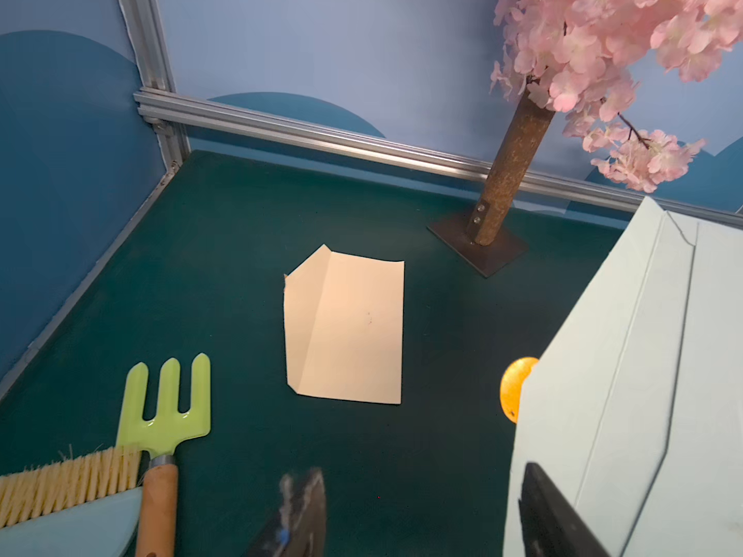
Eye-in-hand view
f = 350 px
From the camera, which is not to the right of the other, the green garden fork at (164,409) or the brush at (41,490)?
the brush
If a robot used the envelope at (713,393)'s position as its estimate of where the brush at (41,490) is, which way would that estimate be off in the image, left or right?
right
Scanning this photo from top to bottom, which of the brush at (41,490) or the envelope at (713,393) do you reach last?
the brush
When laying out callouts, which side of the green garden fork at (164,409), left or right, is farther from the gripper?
left
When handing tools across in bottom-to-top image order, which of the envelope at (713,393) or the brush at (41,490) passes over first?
the brush
